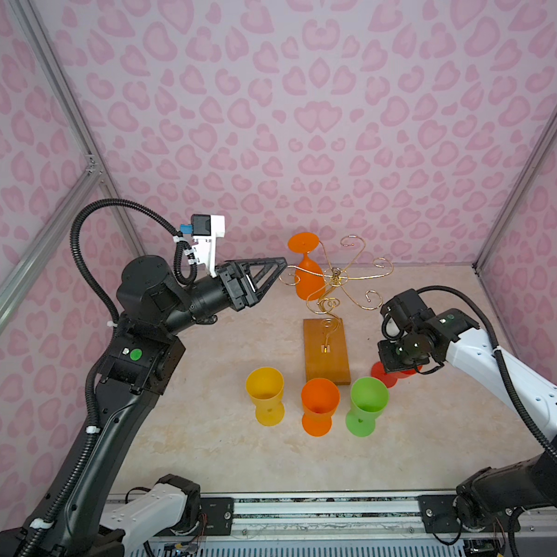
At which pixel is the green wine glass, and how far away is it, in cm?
(370, 398), 81.8 cm
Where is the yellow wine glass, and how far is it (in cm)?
(265, 386), 83.6 cm
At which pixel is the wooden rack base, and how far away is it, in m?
(326, 358), 0.990 m
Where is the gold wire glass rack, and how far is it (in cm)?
(324, 304), 84.3 cm
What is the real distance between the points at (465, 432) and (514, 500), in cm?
31.7
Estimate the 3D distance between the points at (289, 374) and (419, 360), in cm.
39.9
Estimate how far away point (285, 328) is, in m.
1.060
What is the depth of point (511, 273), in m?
1.105
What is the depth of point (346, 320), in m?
1.077
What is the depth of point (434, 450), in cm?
84.5
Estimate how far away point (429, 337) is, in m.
0.574
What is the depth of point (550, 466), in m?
0.440
